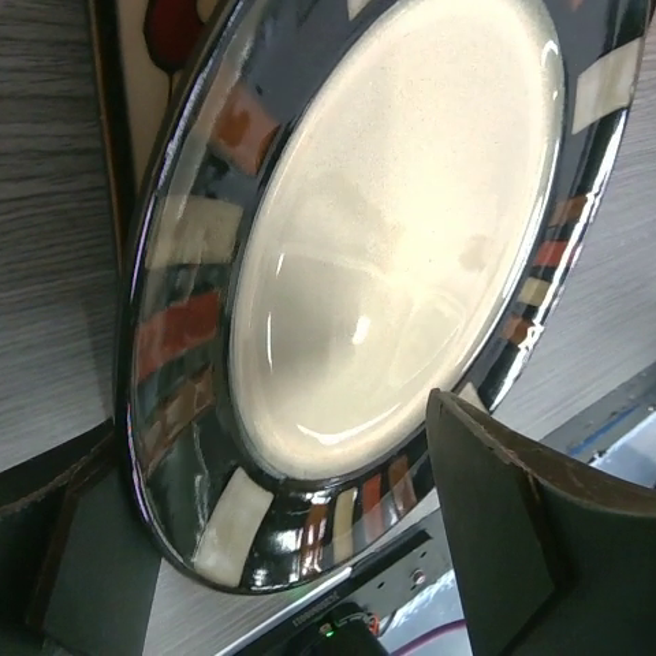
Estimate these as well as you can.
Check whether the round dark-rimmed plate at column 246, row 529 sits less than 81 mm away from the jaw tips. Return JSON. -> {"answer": true}
